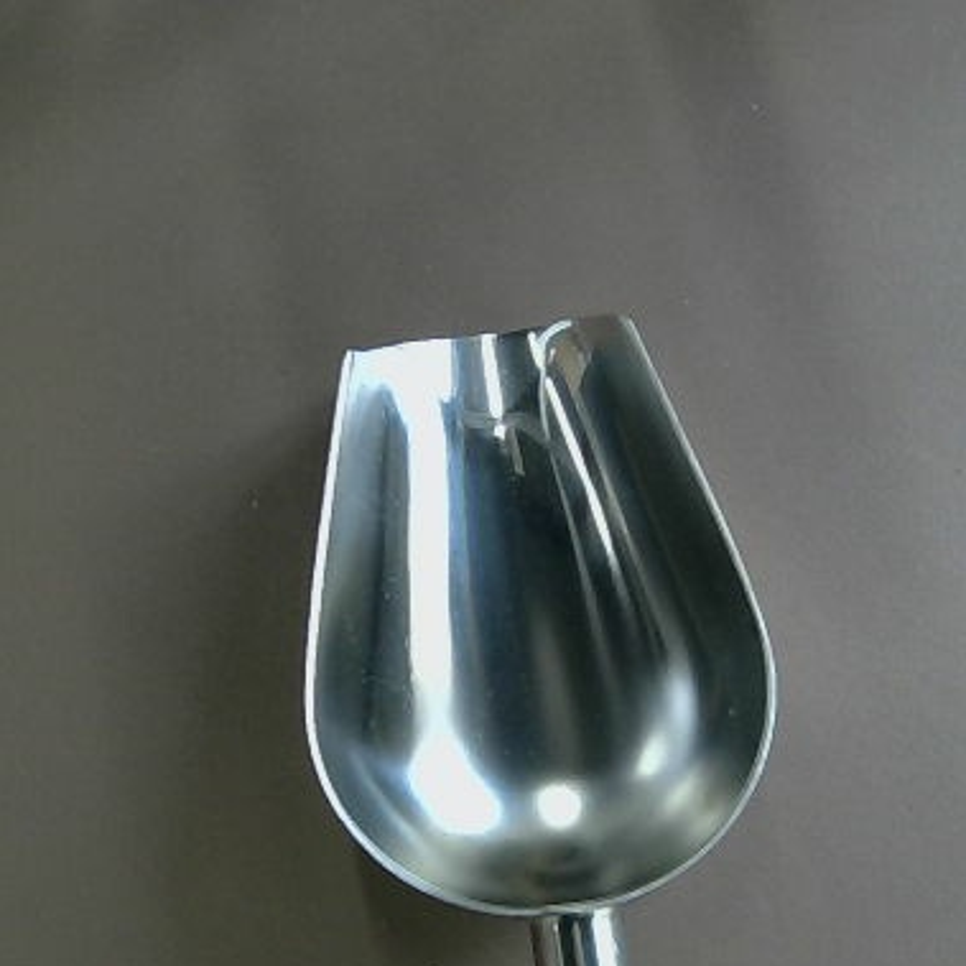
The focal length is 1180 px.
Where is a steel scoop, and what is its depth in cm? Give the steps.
Pixel: (539, 669)
Edges: (319, 769), (758, 769)
Apparent size = 758 − 319 = 439 px
True size ≈ 8.9 cm
Distance = focal length × true size ÷ apparent size = 1180 × 8.9 ÷ 439 = 23.9 cm
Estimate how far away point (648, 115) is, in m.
0.312
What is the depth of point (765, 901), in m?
0.275
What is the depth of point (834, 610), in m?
0.288
